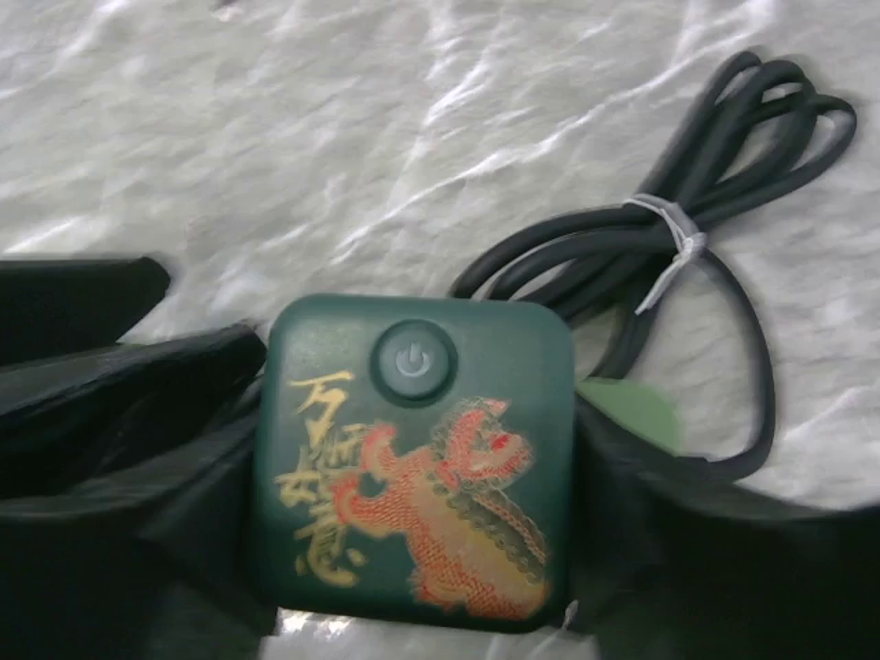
To grasp the dark green dragon-print plug block, the gripper must open about 54mm.
Looking through the camera, the dark green dragon-print plug block is about 91mm away.
